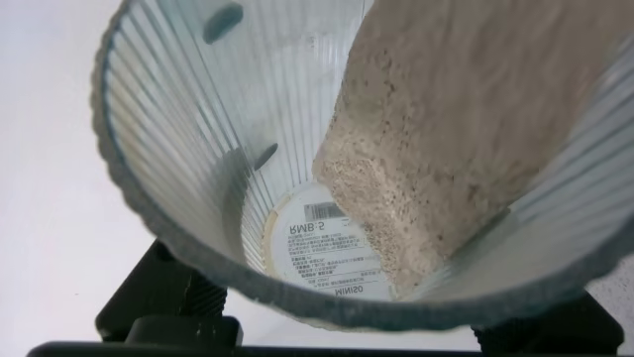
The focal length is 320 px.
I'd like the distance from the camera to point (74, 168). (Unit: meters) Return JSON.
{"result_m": 0.305}
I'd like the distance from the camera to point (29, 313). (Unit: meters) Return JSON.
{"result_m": 0.298}
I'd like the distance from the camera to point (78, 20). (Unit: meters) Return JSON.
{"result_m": 0.313}
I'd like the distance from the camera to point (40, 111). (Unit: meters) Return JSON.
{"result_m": 0.309}
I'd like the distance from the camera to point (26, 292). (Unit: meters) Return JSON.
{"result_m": 0.299}
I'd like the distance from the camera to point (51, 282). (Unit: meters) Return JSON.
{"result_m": 0.299}
